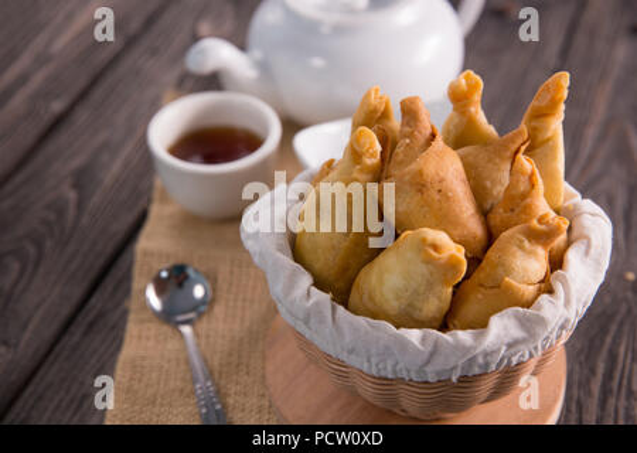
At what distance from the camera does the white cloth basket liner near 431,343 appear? The distance from the camera to the white cloth basket liner near 431,343 is 49.6 cm.
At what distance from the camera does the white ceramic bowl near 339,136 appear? The distance from the camera to the white ceramic bowl near 339,136 is 70.4 cm.
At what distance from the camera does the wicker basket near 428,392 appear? The distance from the camera to the wicker basket near 428,392 is 52.9 cm.
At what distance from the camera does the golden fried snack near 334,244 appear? The distance from the camera to the golden fried snack near 334,244 is 53.1 cm.
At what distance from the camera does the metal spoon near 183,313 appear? The distance from the camera to the metal spoon near 183,313 is 66.6 cm.
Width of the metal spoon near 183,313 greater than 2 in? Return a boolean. False
